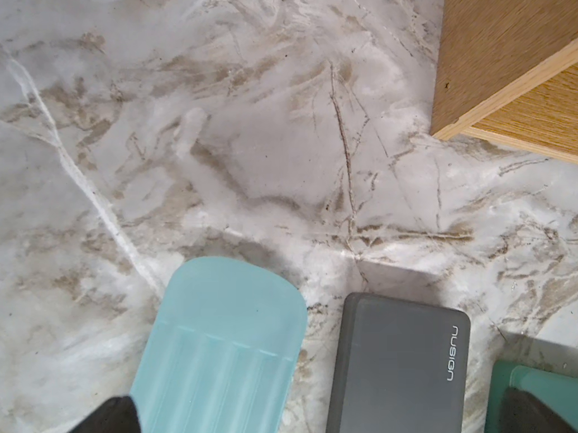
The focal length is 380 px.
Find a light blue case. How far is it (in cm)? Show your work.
Location: (211, 383)
Edge pixels: (135, 378), (280, 418)
Apparent span = √((280 − 135)² + (418 − 378)²) = 150 px
Actual span ≈ 7.4 cm
Distance = focal length × actual span / apparent span = 380 × 7.4 / 150 = 18.7 cm
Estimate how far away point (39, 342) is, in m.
0.188
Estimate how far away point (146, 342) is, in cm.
18.8
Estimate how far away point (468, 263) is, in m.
0.240
